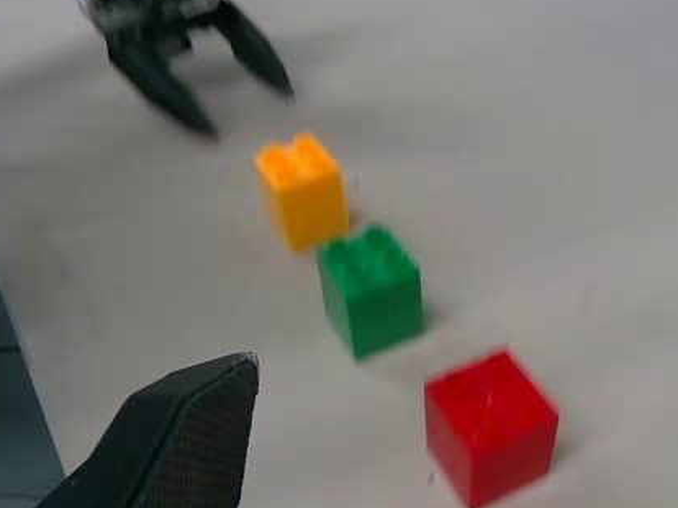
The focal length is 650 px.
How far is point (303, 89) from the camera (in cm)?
41.1
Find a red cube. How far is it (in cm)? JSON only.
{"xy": [492, 425], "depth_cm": 18.7}
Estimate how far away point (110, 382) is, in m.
0.249
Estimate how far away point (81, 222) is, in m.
0.322
